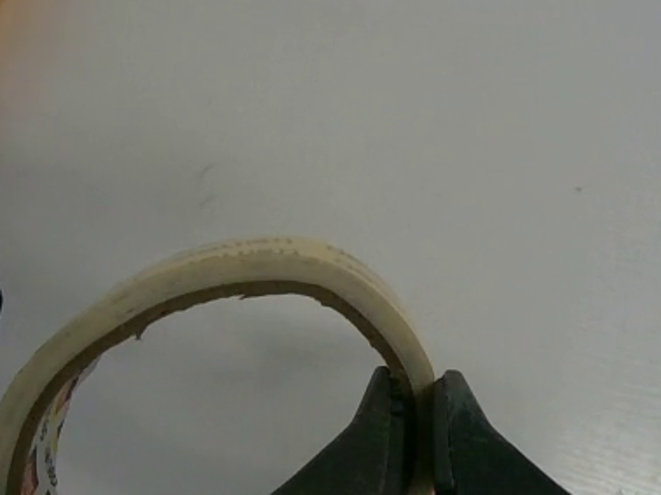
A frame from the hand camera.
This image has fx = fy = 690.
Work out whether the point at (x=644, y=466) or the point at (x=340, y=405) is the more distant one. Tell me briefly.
The point at (x=340, y=405).
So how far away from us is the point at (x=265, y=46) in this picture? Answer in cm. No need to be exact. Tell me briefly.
37 centimeters or so.
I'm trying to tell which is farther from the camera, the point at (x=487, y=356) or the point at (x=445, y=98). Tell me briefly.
the point at (x=445, y=98)
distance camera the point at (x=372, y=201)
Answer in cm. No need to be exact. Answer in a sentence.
Its depth is about 33 centimeters.
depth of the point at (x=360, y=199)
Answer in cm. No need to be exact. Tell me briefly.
About 33 centimeters.
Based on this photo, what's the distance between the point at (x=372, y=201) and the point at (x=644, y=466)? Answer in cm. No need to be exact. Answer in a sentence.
They're about 17 centimeters apart.
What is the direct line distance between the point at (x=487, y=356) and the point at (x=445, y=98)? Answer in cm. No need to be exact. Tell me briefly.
Best guess: 13 centimeters.
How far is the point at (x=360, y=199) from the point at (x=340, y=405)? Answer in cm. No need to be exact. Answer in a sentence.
My estimate is 10 centimeters.
